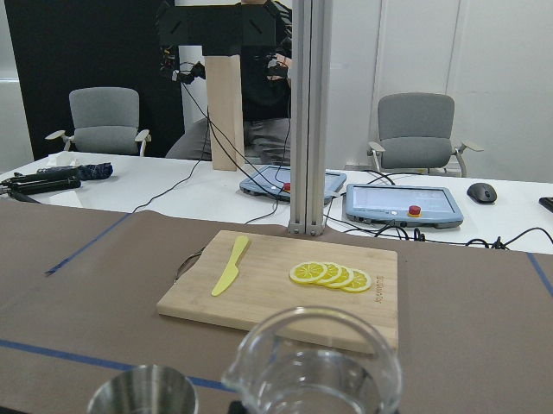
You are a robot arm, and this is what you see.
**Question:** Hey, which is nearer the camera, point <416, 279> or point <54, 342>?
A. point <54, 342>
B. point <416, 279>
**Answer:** A

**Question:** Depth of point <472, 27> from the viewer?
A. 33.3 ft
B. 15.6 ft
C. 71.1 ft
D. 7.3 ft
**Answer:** D

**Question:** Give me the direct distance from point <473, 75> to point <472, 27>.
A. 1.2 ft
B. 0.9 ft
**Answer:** B

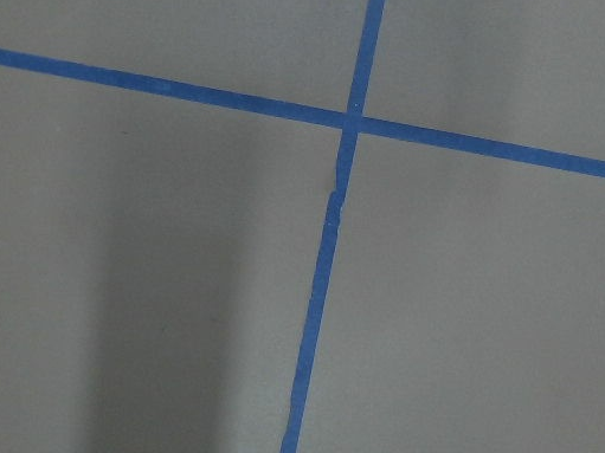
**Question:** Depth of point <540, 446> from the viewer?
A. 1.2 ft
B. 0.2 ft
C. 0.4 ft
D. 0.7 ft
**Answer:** A

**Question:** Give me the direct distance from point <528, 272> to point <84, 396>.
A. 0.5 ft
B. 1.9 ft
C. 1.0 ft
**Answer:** C

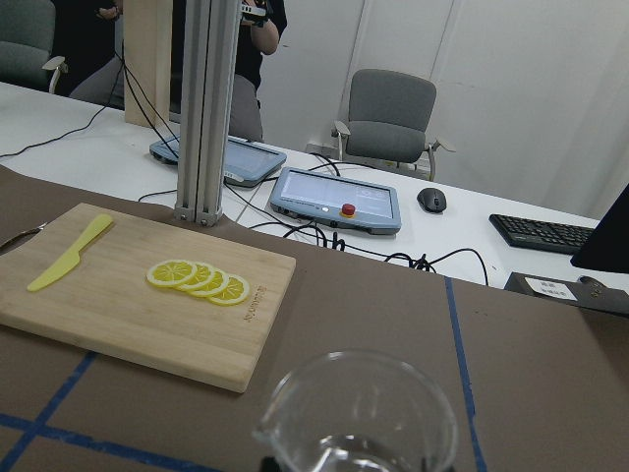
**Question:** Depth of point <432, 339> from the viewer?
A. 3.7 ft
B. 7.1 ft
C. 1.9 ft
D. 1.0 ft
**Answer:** C

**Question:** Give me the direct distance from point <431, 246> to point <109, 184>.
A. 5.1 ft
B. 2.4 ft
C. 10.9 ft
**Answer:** B

